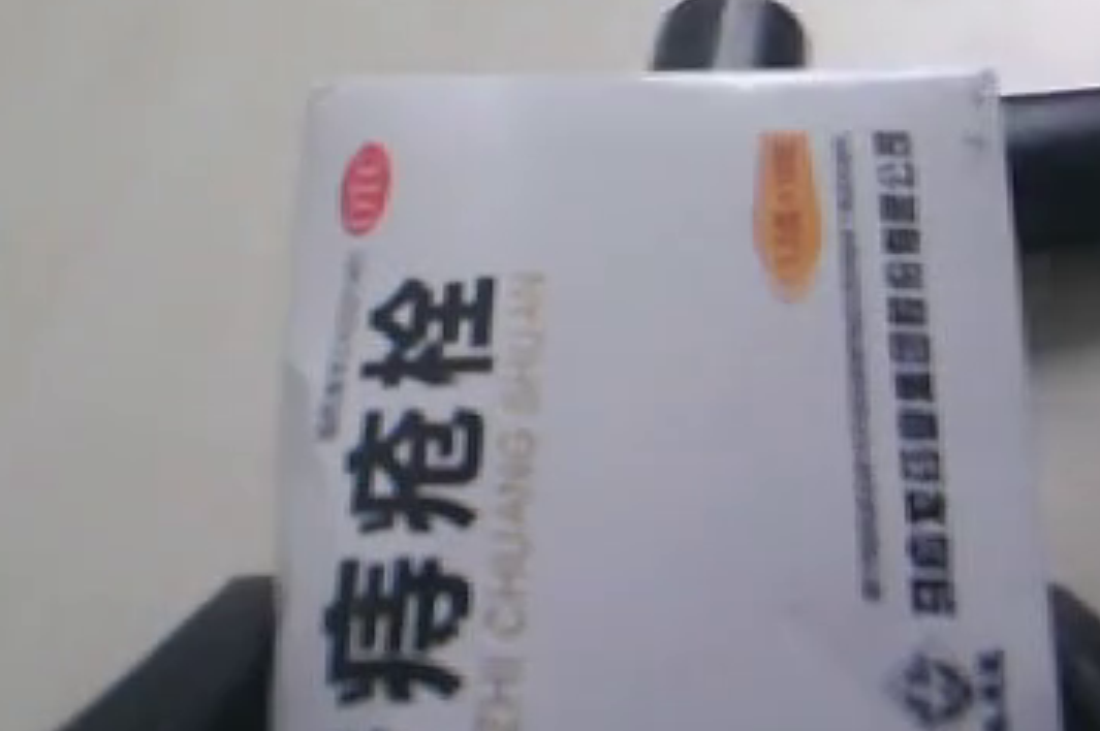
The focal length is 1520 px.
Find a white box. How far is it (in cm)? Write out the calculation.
Location: (655, 385)
Endpoints: (276, 594), (1041, 582)
Apparent size = sqrt((1041 - 276)**2 + (594 - 582)**2) = 765 px
True size ~ 4.8 cm
Distance from the camera = focal length * true size / apparent size = 1520 * 4.8 / 765 = 9.5 cm
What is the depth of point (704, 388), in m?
0.100
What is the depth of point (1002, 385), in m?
0.101
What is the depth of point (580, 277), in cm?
10.4
